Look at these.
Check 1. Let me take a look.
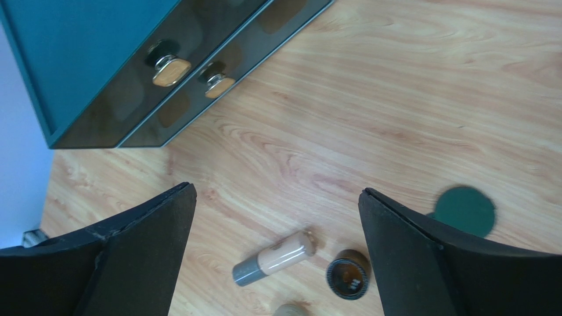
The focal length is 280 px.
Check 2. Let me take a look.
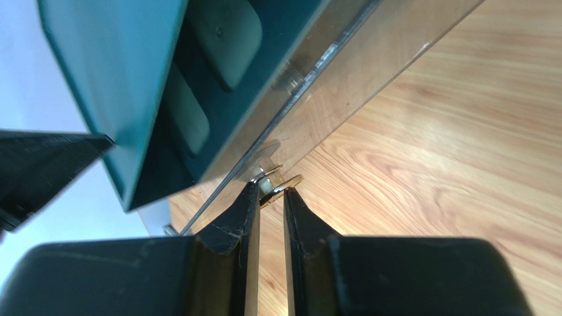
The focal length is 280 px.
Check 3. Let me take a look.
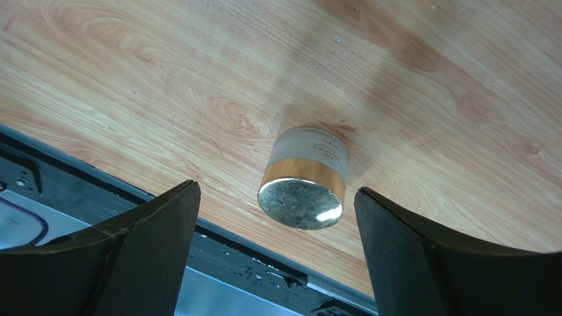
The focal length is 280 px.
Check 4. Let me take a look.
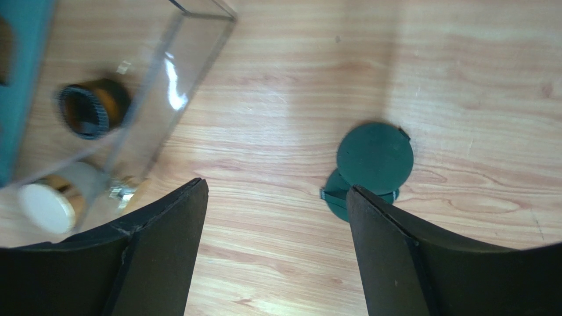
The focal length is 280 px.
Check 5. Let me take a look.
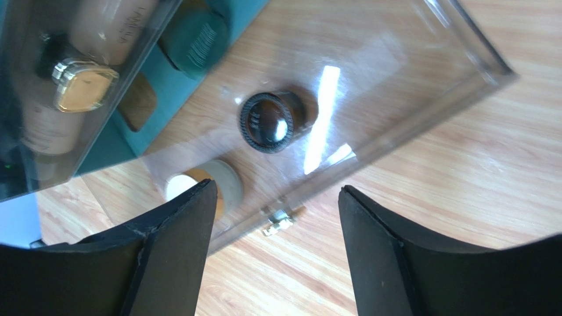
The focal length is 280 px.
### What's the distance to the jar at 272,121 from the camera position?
About 21.0 cm.

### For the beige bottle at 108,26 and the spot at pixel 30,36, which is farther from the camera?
The beige bottle at 108,26 is farther.

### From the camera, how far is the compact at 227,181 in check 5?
About 26.4 cm.

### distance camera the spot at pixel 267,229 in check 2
About 39.6 cm.

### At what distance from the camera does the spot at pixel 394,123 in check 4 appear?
The depth is 20.0 cm.

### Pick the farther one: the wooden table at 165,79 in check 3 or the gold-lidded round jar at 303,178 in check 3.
Looks like the wooden table.

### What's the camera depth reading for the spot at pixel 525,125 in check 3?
It's roughly 15.6 cm from the lens.

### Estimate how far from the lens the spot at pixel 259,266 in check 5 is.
It's about 30.3 cm away.

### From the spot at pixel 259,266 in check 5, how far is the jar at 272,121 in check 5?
Around 17.2 cm, point to point.

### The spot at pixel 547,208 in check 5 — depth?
The depth is 17.3 cm.

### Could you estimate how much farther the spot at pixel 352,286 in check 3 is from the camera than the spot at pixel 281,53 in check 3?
Roughly 20.6 cm.

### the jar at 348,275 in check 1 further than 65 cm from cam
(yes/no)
no

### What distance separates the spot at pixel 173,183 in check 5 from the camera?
Approximately 25.7 cm.

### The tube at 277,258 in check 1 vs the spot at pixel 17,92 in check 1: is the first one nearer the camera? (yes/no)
yes

